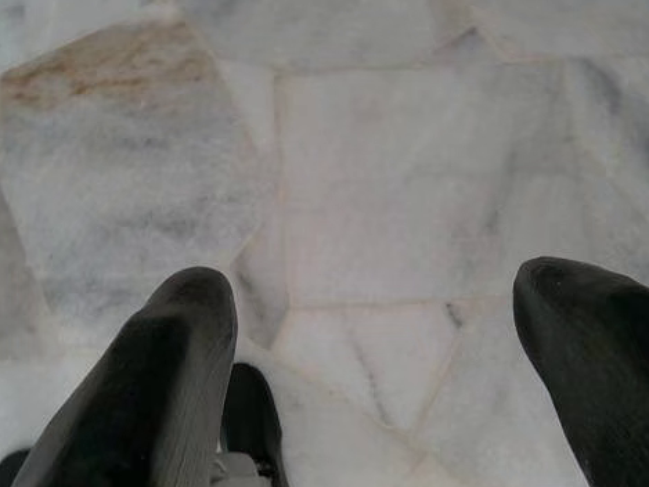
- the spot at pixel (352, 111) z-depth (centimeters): 73.9
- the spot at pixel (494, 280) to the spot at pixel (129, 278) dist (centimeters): 45.3
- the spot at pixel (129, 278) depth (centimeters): 69.0
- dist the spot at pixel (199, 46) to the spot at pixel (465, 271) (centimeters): 46.0
